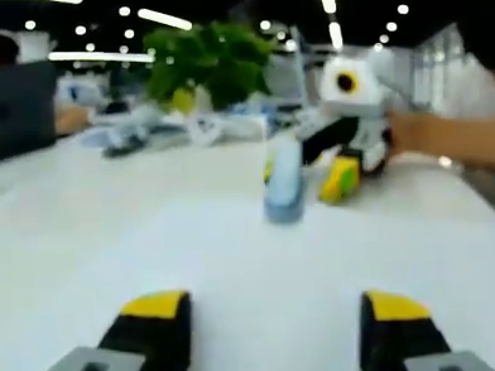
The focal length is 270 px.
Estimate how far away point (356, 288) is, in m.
0.132
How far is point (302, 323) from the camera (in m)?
0.110
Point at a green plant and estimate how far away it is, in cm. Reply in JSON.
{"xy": [222, 58], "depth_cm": 47.5}
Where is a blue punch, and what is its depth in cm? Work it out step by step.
Pixel: (283, 203)
Opposite edges: (267, 181), (302, 181)
Apparent span = 302 − 267 = 35 px
Physical span ≈ 2.7 cm
Distance = focal length × physical span / apparent span = 270 × 2.7 / 35 = 20.8 cm
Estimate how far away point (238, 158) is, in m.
0.403
